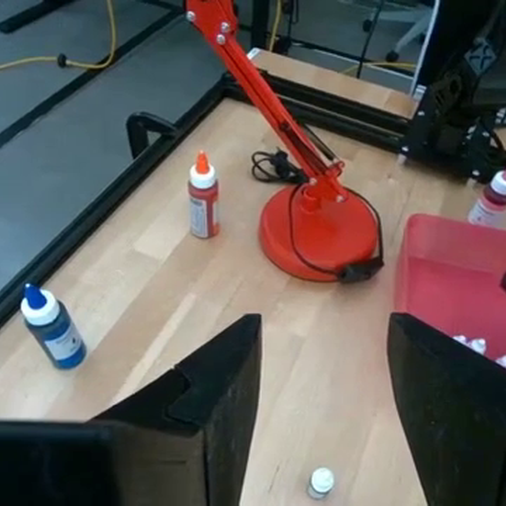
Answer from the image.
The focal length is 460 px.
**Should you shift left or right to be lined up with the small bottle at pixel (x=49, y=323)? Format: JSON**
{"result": "left"}

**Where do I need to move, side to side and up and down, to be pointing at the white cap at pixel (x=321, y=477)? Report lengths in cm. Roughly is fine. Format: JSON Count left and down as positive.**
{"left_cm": -3, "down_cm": 24}

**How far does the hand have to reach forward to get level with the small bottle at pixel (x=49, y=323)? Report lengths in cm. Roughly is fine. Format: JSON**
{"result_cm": 25}

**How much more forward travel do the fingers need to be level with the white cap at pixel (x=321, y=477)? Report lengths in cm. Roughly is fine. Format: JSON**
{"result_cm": 19}

